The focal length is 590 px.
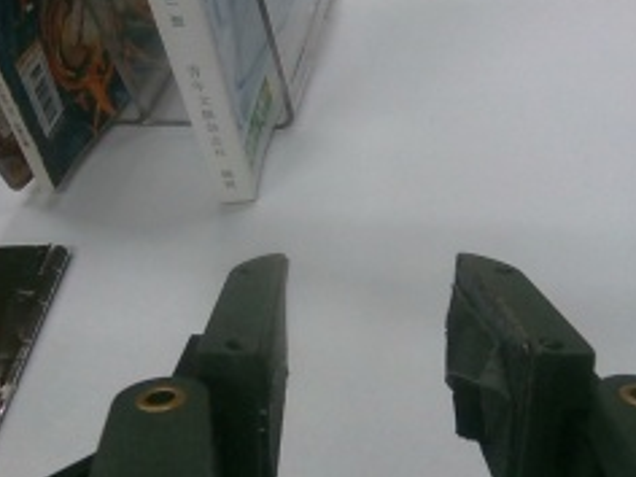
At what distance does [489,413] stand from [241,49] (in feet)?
0.59

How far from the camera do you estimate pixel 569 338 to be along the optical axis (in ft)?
0.24

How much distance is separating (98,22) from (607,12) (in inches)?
9.96

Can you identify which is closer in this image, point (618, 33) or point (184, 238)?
point (184, 238)

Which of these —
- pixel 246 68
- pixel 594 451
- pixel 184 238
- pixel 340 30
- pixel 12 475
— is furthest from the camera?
pixel 340 30

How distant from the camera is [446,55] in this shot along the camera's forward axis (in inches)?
11.83

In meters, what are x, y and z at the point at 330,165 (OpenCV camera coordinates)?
(0.005, -0.032, 0.265)

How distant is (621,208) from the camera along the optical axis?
0.22m

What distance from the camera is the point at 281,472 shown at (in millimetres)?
184

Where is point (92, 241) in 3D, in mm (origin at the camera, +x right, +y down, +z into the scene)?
(-101, 1, 263)

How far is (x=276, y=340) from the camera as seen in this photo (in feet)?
0.26

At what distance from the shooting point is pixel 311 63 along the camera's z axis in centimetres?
31.4

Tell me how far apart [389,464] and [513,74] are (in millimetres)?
194

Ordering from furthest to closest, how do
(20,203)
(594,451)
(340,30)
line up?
(340,30), (20,203), (594,451)

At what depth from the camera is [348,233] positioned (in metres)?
0.24

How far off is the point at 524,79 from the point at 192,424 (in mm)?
260

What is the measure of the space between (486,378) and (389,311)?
0.13 m

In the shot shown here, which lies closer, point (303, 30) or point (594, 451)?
point (594, 451)

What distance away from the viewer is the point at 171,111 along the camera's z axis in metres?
0.30

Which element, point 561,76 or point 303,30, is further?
point 303,30

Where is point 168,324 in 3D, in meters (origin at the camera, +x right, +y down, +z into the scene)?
(-0.058, 0.034, 0.227)

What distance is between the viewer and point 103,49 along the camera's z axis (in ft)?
0.98

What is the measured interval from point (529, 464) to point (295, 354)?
0.14 metres
